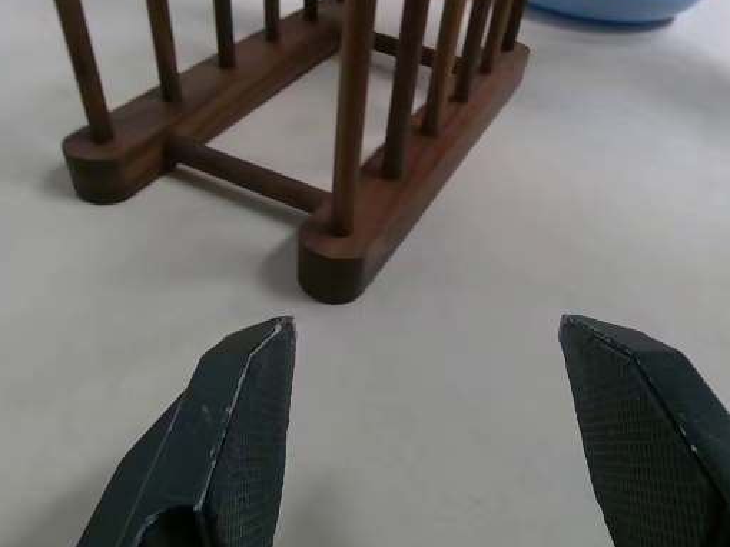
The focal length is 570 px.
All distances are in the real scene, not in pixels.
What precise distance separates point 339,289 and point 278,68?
0.145 metres

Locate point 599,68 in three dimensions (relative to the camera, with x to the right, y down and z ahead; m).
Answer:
(0.142, -0.124, 0.338)

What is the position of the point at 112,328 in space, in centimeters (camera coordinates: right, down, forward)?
(-7.1, 1.6, 16.0)

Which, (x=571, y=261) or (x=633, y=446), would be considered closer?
(x=633, y=446)

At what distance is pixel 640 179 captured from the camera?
0.249 m

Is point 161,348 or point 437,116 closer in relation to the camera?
point 161,348

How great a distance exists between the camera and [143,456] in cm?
6.5

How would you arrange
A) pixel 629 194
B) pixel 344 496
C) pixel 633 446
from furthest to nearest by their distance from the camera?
pixel 629 194 > pixel 344 496 > pixel 633 446

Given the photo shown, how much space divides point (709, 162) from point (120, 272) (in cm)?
26.5

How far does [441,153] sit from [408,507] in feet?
0.439

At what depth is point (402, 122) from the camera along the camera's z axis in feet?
0.614

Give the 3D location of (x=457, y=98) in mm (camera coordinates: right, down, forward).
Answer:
(41, -77, 247)

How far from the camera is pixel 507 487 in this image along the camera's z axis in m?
0.135

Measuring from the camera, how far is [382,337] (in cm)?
16.8

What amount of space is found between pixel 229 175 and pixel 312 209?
3.6cm

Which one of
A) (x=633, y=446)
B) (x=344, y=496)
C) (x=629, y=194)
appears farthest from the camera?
(x=629, y=194)

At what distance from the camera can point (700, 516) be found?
60mm

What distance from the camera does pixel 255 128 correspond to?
251 millimetres

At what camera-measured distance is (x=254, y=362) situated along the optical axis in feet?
0.261

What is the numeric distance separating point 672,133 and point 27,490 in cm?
30.7

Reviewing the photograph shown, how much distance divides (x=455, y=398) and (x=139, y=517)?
0.108 m

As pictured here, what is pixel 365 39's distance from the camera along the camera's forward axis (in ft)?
0.450

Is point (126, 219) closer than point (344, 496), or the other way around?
point (344, 496)
